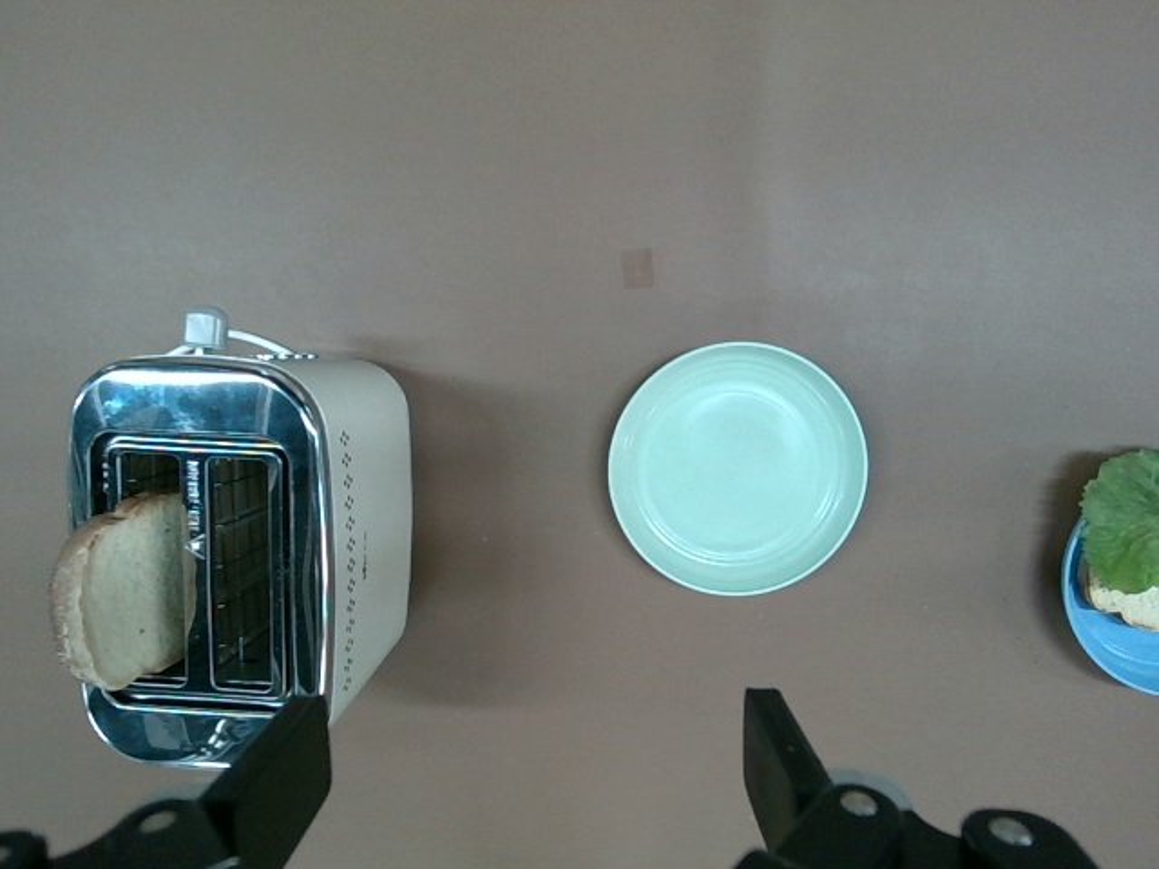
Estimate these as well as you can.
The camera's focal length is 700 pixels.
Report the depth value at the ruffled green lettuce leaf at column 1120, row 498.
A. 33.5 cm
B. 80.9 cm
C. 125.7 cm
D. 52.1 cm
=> D. 52.1 cm
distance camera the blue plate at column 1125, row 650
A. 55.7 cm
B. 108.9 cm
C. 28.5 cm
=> A. 55.7 cm
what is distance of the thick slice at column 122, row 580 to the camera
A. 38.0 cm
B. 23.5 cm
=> A. 38.0 cm
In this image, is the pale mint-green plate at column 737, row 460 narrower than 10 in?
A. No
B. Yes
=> B. Yes
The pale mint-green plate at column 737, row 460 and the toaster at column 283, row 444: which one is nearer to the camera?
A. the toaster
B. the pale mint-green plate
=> A. the toaster
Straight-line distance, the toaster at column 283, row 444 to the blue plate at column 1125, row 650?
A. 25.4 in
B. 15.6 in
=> A. 25.4 in
